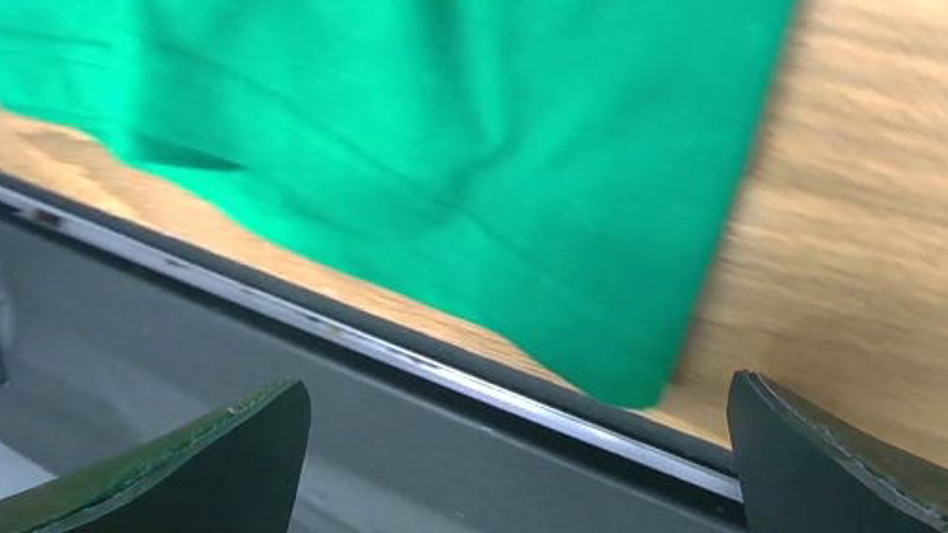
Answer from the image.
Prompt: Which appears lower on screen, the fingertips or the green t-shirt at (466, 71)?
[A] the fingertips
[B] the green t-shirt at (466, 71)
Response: A

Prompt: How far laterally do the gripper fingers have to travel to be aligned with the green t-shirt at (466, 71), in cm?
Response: 1.1 cm to the left

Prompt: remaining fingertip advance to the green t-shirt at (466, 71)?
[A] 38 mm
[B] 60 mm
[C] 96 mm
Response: B

